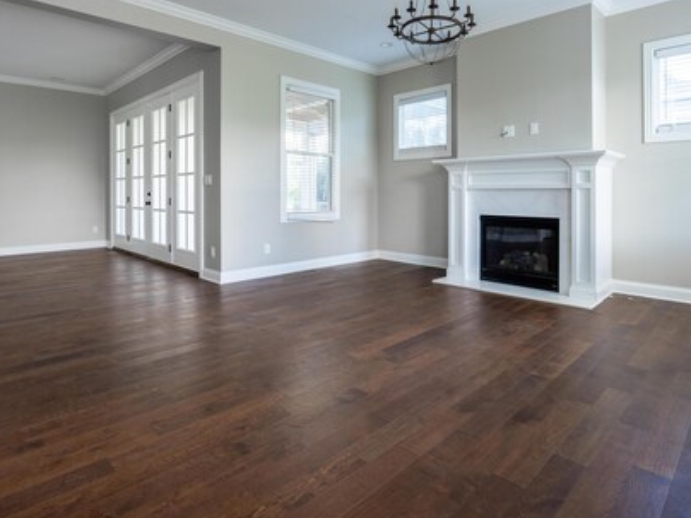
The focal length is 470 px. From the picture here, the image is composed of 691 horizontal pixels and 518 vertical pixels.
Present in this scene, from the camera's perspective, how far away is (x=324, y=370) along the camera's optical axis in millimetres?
2721

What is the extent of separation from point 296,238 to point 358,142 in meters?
1.79

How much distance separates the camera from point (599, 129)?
14.9 ft

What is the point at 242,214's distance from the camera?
5.46 metres

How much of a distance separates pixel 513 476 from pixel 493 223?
12.3 feet

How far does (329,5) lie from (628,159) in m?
3.36

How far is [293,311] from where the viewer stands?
4.06 metres

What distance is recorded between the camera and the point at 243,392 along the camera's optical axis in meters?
2.42

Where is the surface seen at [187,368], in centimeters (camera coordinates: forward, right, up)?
(275, -93, -64)

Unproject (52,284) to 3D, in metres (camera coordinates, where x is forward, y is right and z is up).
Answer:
(5.15, -3.26, -0.28)

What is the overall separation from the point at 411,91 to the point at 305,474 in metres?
5.89

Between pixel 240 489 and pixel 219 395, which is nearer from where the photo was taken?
pixel 240 489

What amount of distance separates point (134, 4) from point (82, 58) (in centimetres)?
267

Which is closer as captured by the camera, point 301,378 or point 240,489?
point 240,489

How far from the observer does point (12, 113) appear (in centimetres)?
738

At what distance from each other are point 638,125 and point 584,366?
9.68ft

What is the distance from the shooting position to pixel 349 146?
6677 mm

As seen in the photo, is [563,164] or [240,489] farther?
[563,164]

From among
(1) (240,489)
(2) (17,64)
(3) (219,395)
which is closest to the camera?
(1) (240,489)

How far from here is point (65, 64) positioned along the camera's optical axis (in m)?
6.62

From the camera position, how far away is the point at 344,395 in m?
2.38

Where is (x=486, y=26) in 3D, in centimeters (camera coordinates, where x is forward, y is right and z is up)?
(502, 153, 253)

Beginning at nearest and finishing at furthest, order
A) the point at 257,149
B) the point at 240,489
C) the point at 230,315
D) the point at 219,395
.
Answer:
the point at 240,489 → the point at 219,395 → the point at 230,315 → the point at 257,149
